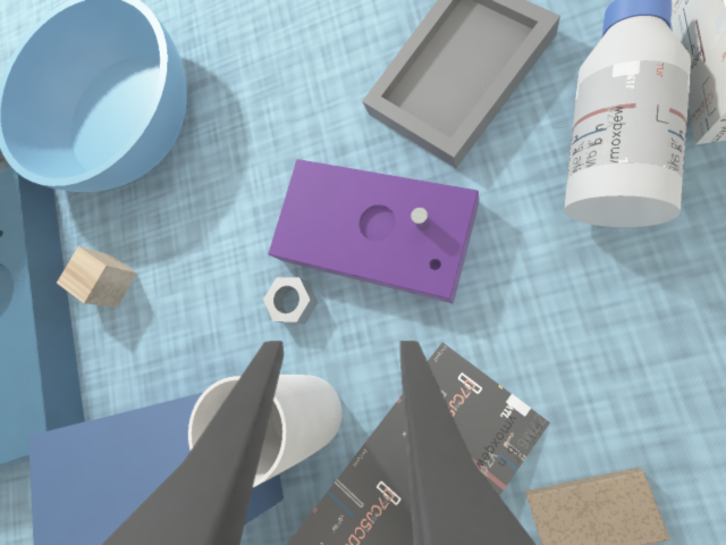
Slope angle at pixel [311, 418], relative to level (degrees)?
89
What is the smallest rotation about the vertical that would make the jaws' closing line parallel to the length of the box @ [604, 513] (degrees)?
15
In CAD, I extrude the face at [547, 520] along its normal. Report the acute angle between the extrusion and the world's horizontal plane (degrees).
90
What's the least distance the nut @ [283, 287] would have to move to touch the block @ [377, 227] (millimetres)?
8
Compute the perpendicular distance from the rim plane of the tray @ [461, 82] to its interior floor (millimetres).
8
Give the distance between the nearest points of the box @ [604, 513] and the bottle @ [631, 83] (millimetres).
117
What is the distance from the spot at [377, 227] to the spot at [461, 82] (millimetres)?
100
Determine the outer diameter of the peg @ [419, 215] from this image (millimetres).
8
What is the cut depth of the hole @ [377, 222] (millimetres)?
3
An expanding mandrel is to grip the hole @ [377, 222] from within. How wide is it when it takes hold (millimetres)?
21
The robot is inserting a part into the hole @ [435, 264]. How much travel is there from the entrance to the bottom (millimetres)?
5
